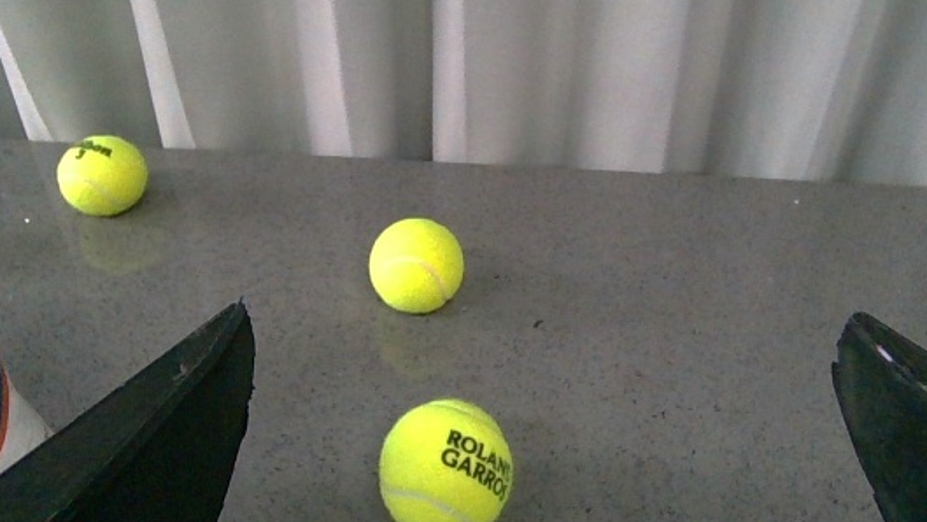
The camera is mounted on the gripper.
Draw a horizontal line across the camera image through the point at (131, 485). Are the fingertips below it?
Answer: No.
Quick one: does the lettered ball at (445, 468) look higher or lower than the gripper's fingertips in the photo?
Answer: The lettered ball at (445, 468) is lower in the photo.
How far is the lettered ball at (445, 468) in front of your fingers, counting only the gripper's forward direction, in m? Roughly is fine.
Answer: Around 0.14 m forward.
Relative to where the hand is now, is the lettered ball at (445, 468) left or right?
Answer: I'm going with left.
